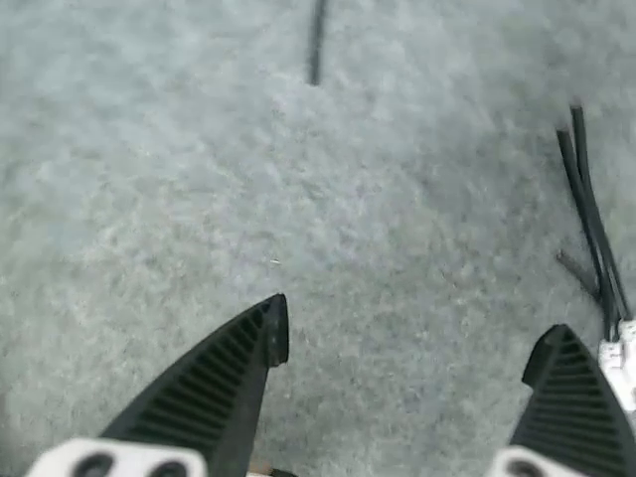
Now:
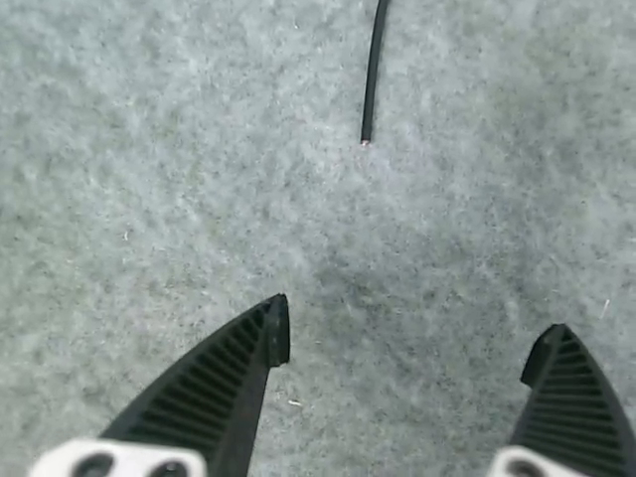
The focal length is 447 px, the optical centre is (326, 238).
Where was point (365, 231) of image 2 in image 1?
[319, 149]
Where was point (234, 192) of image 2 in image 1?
[228, 127]
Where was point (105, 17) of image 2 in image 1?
[126, 6]
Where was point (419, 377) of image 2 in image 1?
[360, 244]
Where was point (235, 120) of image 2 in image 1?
[223, 76]
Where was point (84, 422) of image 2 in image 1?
[150, 279]
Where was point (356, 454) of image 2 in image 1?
[321, 293]
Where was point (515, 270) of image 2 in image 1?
[423, 171]
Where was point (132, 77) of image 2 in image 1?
[150, 49]
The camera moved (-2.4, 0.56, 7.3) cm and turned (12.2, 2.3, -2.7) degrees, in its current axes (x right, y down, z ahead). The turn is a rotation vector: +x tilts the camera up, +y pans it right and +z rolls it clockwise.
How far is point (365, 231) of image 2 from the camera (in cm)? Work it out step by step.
Same point in image 1: (319, 149)
Lens distortion: small
With the camera's turn undone = (319, 149) rotated by (-12.2, -2.3, 2.7) degrees = (303, 245)
Disparity in x = 303 - 365 = -62 px
Pixels from centre = 303 - 326 = -23 px
Depth = (focal length * move right - pixels from centre * move ahead) / disparity = (447 * (-2.4) - (-23) * 7.3) / (-62) = (-1072.8 - (-167.9)) / (-62) = -904.9 / (-62) = 14.6 cm
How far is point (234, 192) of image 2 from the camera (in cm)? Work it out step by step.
Same point in image 1: (228, 127)
Lens distortion: small
With the camera's turn undone = (228, 127) rotated by (-12.2, -2.3, 2.7) degrees = (215, 219)
Disparity in y = 219 - 192 = 27 px
Pixels from centre = 219 - 238 = -19 px
Depth = (focal length * move down - pixels from centre * move ahead) / disparity = (447 * 0.56 - (-19) * 7.3) / 27 = (250.32 - (-138.7)) / 27 = 389.02 / 27 = 14.4 cm
